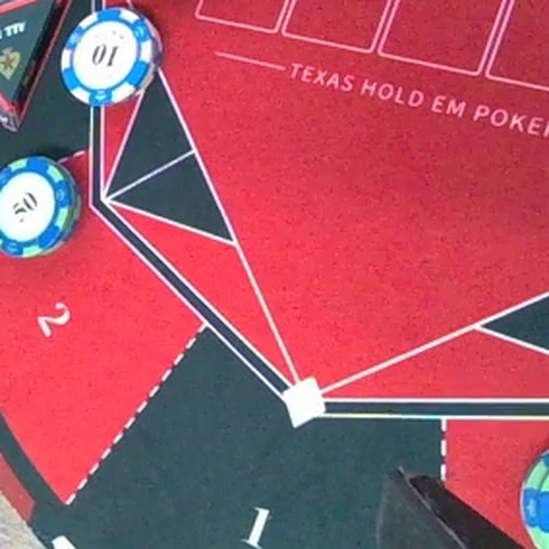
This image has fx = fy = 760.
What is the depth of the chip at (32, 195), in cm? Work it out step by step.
Physical size ≈ 4.0 cm
Opposite edges: (32, 157), (32, 256)
Size in pixels = 256 - 157 = 99 px
Distance from the camera = focal length · physical size / size in pixels = 760 · 4.0 / 99 = 30.7 cm
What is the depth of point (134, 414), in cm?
28.1
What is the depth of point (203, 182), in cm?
28.5
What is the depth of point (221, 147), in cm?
28.4
